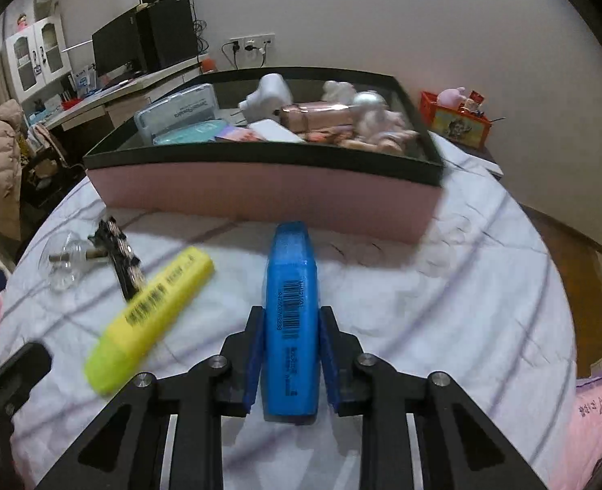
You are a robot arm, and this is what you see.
Q: Out of the spot at pixel 453,337 and the spot at pixel 346,396, which is closer in?
(A) the spot at pixel 346,396
(B) the spot at pixel 453,337
A: (A) the spot at pixel 346,396
Q: Which is further off, the spot at pixel 130,175 or the spot at pixel 471,346?
(A) the spot at pixel 130,175
(B) the spot at pixel 471,346
A: (A) the spot at pixel 130,175
Q: Compute the norm of the vector from the spot at pixel 346,396 to the spot at pixel 424,140.
(A) 160 mm
(B) 268 mm
A: (A) 160 mm
